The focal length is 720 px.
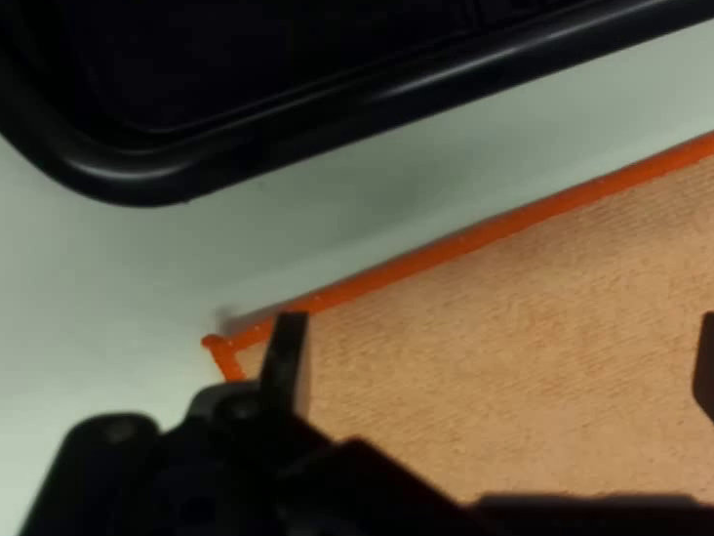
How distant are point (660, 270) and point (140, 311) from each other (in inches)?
6.19

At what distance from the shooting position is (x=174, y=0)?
189mm

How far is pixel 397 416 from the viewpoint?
224 mm

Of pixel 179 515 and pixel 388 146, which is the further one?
pixel 388 146

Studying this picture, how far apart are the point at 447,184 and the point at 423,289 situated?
0.03 meters

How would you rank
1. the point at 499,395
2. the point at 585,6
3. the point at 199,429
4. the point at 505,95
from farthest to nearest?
the point at 499,395 > the point at 505,95 > the point at 585,6 > the point at 199,429

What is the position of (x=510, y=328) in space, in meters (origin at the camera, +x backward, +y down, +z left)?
(-0.220, 0.018, -0.047)

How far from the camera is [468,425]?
0.742ft

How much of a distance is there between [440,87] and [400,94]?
0.01 m

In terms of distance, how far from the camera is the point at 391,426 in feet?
0.74

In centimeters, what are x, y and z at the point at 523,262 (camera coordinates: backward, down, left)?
(-21.5, -0.2, -5.0)

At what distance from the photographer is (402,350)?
0.22 meters

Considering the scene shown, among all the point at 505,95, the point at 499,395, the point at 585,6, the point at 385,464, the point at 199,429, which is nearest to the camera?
the point at 385,464

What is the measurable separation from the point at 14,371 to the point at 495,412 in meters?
0.15

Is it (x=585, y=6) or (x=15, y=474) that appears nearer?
(x=585, y=6)

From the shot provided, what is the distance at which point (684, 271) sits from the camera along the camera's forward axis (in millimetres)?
219

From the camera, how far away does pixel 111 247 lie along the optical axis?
0.677 feet

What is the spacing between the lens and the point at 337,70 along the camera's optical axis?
0.20m

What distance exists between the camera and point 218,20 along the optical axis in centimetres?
19.1

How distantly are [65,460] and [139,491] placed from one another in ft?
0.04

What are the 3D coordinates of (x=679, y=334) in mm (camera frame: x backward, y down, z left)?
(-224, 21, -101)

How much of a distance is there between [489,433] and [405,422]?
27mm

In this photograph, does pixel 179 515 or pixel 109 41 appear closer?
pixel 179 515
